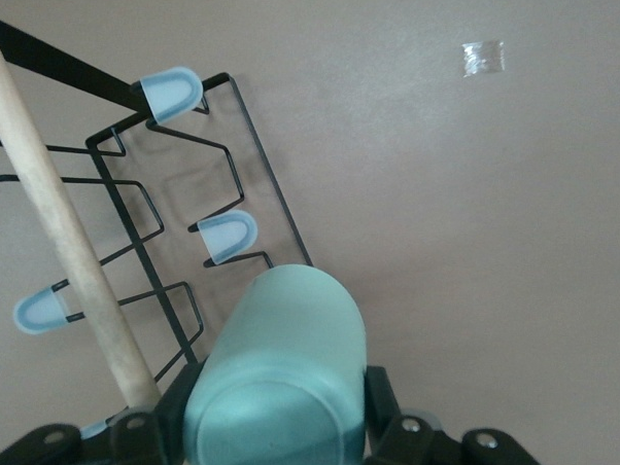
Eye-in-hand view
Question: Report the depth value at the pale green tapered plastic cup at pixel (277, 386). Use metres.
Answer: Approx. 0.114 m.

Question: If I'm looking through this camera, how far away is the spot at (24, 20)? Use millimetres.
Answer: Approx. 326 mm.

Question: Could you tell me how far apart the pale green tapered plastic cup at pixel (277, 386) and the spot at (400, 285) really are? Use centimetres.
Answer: Approx. 22.6 cm.

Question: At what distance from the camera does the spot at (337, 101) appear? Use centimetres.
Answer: Approx. 31.3 cm.

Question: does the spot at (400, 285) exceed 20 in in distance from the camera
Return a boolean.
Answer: False

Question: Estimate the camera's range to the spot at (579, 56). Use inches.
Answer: Approx. 11.5 in.

